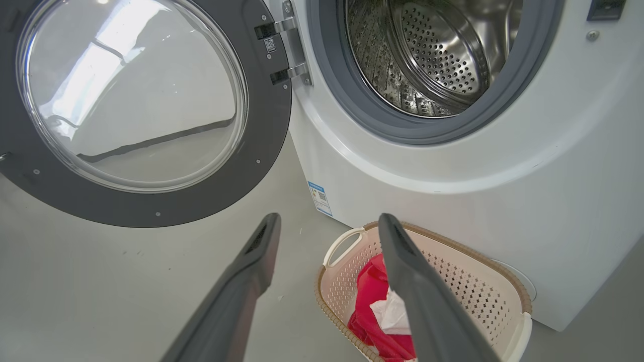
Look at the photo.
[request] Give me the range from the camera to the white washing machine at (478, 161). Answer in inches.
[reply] Looks like 13 inches.
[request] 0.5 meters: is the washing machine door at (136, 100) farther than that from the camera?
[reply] No
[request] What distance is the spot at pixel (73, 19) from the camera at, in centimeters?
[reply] Roughly 29 centimeters.
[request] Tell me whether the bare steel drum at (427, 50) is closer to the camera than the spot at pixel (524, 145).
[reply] No
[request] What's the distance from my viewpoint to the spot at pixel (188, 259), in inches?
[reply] Roughly 29 inches from the viewpoint.
